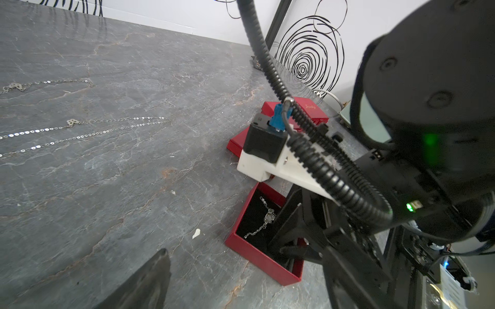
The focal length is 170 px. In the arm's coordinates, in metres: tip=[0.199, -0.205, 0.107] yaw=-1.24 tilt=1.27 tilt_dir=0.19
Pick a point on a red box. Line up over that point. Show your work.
Red box: pixel (286, 278)
Spot straight below the gripper: (201, 288)
Offset right in the picture ≈ 0.085 m
Offset up in the picture ≈ 0.010 m
Picture right, in the arm's axes = (cos(yaw), sin(yaw)) = (cos(-1.24), sin(-1.24)) = (0.325, -0.946)
Picture up, in the arm's axes = (-sin(yaw), cos(yaw)) = (0.946, 0.325)
Move = offset right × picture right + offset up × picture up = 0.085 × (0.325, -0.946) + 0.010 × (0.946, 0.325) = (0.037, -0.077) m
Target = tip + move = (0.199, -0.205) + (0.037, -0.077) = (0.236, -0.282) m
Length of the move = √(0.037² + (-0.077)²) = 0.085 m
Lined up before the move (within 0.02 m)? 0.085 ≥ 0.02, so no
